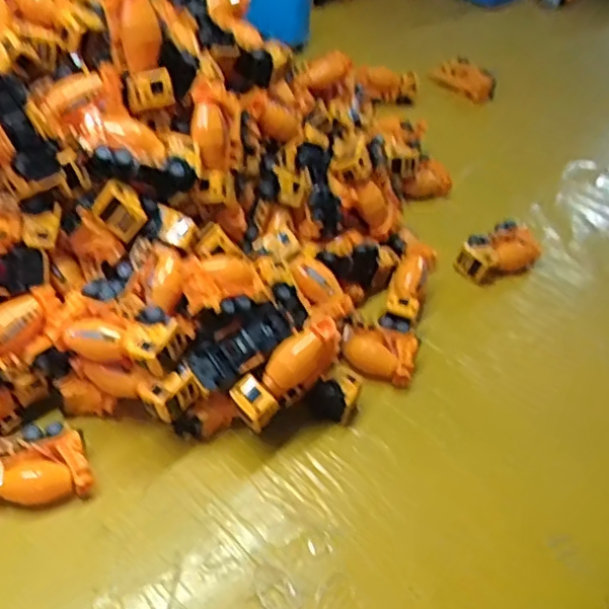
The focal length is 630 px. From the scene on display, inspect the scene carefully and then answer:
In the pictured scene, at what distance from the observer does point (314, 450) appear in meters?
0.54

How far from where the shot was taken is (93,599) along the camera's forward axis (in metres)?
0.42

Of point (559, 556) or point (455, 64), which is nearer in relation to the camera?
point (559, 556)

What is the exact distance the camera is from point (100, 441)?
0.52 meters

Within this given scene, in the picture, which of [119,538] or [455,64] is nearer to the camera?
[119,538]

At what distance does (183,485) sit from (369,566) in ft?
0.52

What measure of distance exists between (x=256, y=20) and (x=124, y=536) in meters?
1.00

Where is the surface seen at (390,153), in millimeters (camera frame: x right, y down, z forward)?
(105, -187, 810)

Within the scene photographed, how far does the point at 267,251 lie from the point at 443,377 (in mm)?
215

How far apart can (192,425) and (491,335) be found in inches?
13.70

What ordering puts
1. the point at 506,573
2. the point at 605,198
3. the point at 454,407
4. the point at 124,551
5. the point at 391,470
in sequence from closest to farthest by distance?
the point at 124,551 < the point at 506,573 < the point at 391,470 < the point at 454,407 < the point at 605,198

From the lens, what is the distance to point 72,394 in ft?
1.70

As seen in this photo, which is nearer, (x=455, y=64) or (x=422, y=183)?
(x=422, y=183)

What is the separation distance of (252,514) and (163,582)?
0.283 ft

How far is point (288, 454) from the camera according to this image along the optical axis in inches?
21.15

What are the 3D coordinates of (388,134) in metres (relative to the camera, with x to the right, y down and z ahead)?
(0.111, -0.229, 0.878)

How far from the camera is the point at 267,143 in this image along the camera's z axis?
0.67 m

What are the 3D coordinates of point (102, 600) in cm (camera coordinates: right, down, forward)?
(-14.2, 20.9, 41.9)

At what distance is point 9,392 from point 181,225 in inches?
8.01

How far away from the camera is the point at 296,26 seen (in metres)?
1.14

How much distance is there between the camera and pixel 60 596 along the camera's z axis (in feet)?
1.37

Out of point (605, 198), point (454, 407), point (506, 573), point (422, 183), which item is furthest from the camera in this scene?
point (605, 198)

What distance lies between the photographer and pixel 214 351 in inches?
20.16
